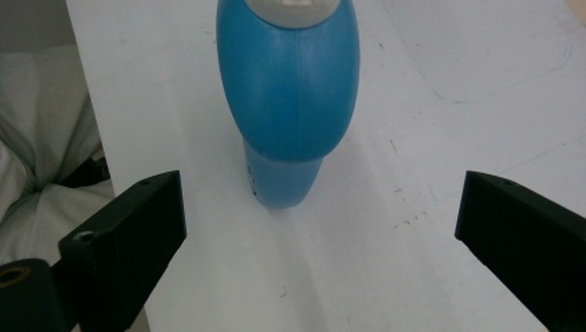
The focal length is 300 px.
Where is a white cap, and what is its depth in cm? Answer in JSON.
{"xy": [296, 14], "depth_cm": 8.8}
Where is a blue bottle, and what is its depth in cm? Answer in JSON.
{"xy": [289, 50], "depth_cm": 9.4}
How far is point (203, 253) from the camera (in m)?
0.241
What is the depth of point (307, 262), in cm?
24.5
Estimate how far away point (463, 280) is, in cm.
25.0
